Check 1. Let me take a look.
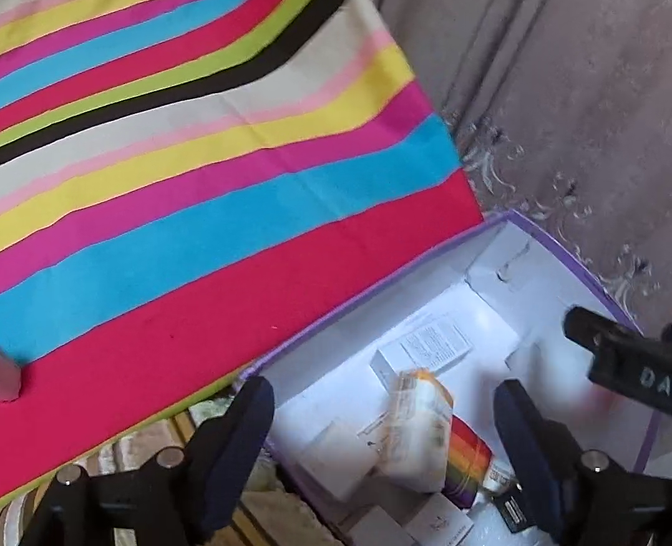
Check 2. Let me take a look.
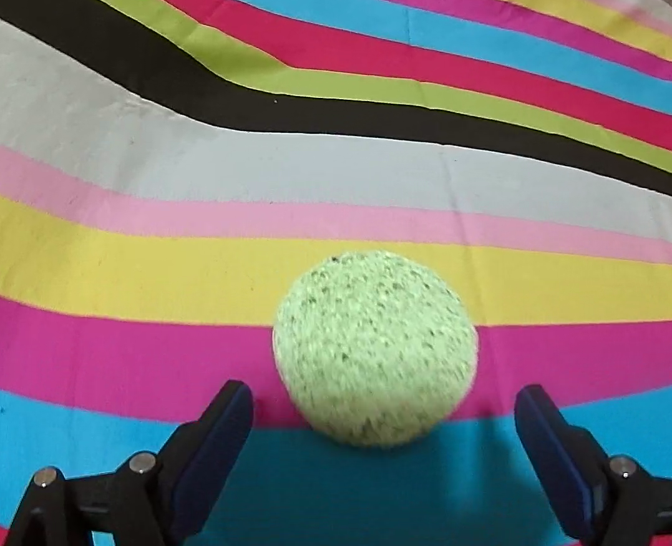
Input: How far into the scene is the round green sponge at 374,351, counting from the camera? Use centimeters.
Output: The depth is 13.5cm.
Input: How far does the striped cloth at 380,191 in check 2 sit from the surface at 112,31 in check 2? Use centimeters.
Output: 19.0cm
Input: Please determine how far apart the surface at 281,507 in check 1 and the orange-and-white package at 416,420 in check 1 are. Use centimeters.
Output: It's about 13.5cm.
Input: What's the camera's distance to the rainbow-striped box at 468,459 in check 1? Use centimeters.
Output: Roughly 25.2cm.
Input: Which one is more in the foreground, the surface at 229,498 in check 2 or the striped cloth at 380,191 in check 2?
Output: The surface at 229,498 in check 2, it seems.
